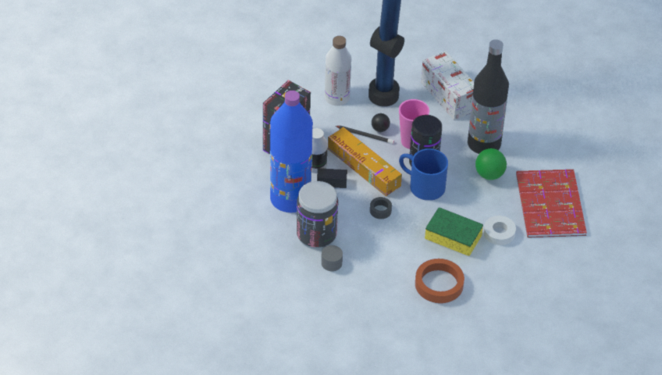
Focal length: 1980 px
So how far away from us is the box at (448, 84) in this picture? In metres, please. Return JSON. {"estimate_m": 4.43}
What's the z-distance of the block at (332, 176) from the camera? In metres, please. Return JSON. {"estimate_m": 4.28}
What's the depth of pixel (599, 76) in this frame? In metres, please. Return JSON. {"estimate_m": 4.56}
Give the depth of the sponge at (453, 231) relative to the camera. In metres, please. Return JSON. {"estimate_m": 4.18}
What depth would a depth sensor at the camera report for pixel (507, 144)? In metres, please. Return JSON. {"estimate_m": 4.40}
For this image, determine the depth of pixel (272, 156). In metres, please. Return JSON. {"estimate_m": 4.15}
